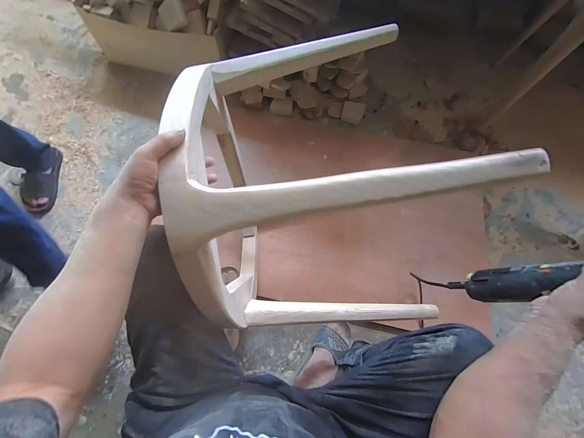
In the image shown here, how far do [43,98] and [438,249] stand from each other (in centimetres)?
166.8

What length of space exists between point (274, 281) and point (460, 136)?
3.296 feet

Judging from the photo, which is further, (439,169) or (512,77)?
(512,77)

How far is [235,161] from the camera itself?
2.364ft

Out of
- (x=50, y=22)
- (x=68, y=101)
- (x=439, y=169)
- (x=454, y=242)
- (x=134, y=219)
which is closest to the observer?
(x=439, y=169)

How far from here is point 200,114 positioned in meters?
0.42

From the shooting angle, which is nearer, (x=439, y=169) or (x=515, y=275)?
(x=439, y=169)

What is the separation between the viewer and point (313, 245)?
0.87 metres

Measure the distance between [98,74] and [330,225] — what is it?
1.22 meters

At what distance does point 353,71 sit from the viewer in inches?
42.80

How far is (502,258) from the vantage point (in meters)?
0.91

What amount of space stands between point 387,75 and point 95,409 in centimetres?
166.0

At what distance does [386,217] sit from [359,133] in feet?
1.35

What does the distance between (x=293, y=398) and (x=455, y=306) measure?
2.038 feet

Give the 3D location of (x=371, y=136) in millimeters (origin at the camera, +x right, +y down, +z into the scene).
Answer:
(337, -352, 1096)

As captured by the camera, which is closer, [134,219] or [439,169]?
[439,169]

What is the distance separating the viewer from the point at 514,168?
0.28m

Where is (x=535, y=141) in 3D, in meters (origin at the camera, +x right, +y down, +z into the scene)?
(1.220, -0.386, 1.286)

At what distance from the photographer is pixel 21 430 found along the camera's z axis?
7.79 inches

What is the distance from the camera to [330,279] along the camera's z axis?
2.837 ft

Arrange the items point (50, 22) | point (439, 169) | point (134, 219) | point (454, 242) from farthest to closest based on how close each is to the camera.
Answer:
point (50, 22)
point (454, 242)
point (134, 219)
point (439, 169)

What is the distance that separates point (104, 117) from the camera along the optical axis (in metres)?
1.05

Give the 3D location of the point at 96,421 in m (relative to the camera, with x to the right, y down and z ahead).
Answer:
(-0.520, 0.539, 0.683)
